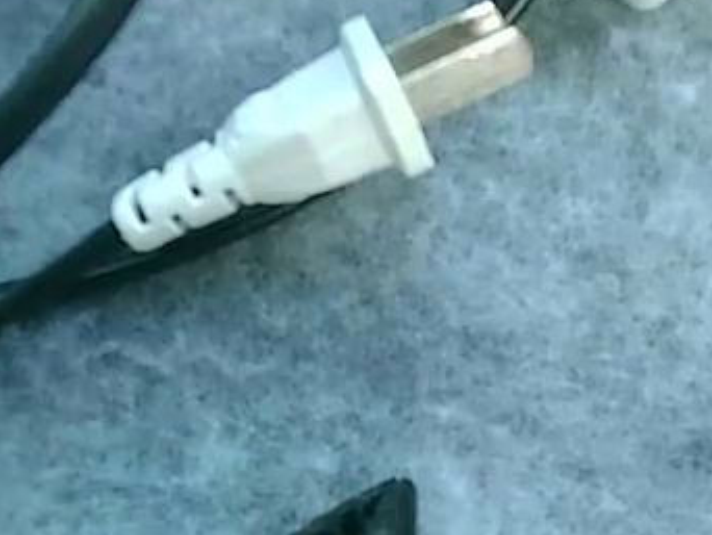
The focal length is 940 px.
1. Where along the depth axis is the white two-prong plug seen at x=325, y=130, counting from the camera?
10.7 centimetres
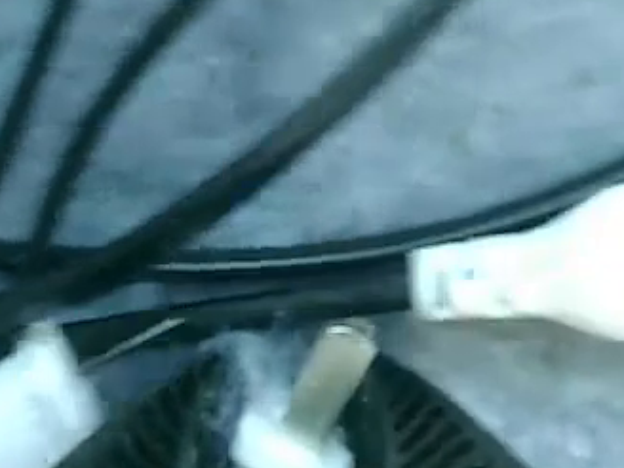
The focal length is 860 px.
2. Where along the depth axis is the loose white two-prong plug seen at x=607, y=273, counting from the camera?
11.2 centimetres
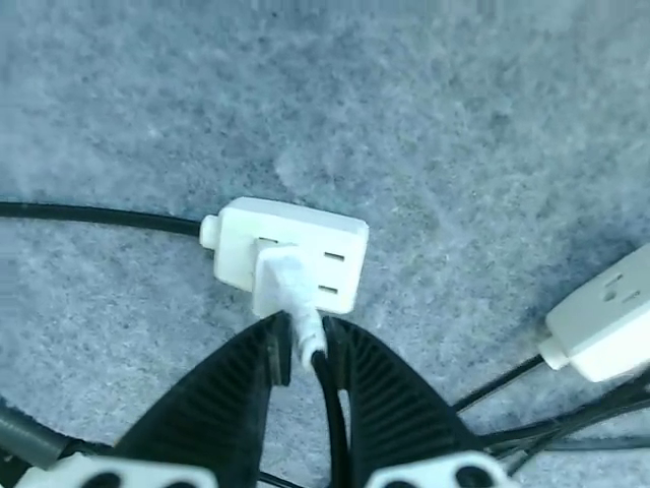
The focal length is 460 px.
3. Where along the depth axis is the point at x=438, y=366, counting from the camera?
19.0 centimetres
